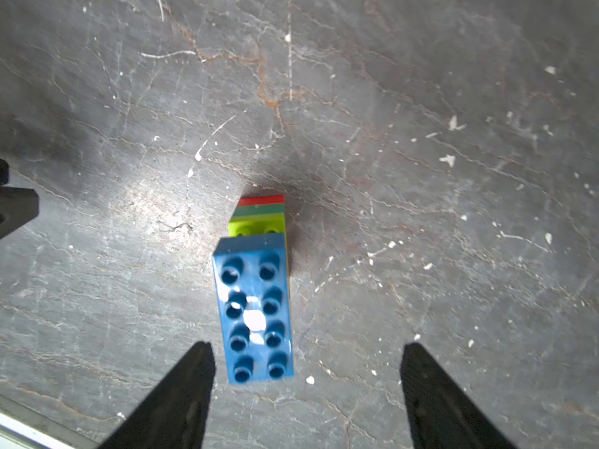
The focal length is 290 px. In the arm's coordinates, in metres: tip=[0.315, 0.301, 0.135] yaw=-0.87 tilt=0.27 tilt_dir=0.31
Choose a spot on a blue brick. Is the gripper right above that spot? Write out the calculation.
Blue brick: pixel (250, 258)
Spot straight below the gripper: (297, 222)
Offset right in the picture ≈ -0.025 m
Offset up in the picture ≈ 0.013 m, after correcting for the viewing angle (in raw pixels, the point is below the landing spot)
Picture right, in the arm's axes = (cos(yaw), sin(yaw)) = (cos(-0.87), sin(-0.87)) = (0.645, -0.764)
Picture up, in the arm's axes = (-sin(yaw), cos(yaw)) = (0.764, 0.645)
Move = offset right * picture right + offset up * picture up = -0.025 * (0.645, -0.764) + 0.013 * (0.764, 0.645) = (-0.006, 0.027) m
Goal = tip + move = (0.315, 0.301) + (-0.006, 0.027) = (0.309, 0.328) m
Length of the move = sqrt((-0.006)^2 + 0.027^2) = 0.028 m
Lined up (within 0.02 m)? 0.028 >= 0.02, so no
